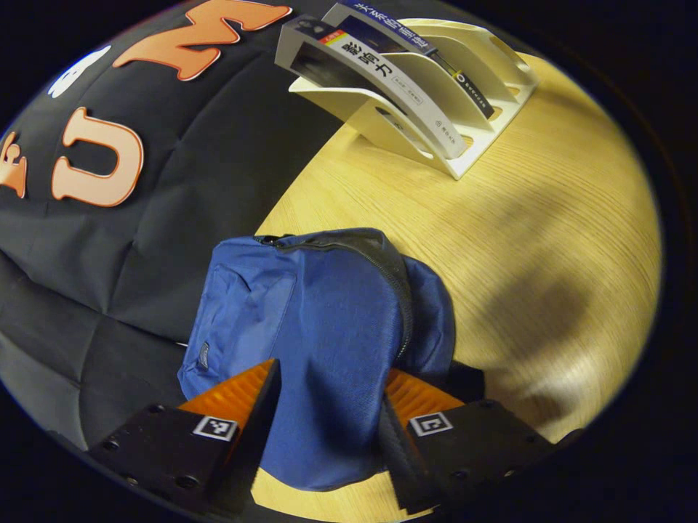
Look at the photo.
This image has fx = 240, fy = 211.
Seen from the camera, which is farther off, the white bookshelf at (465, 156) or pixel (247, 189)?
pixel (247, 189)

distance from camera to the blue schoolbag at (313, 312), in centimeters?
18.9 cm

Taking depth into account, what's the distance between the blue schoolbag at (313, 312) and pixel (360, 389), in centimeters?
9.0 cm

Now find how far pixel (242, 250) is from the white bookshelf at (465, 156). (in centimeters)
35.5 cm

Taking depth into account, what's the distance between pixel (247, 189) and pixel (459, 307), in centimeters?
61.2 cm

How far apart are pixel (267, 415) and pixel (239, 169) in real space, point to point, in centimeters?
62.6 cm

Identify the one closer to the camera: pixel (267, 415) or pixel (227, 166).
pixel (267, 415)

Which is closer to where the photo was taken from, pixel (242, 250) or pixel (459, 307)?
pixel (459, 307)

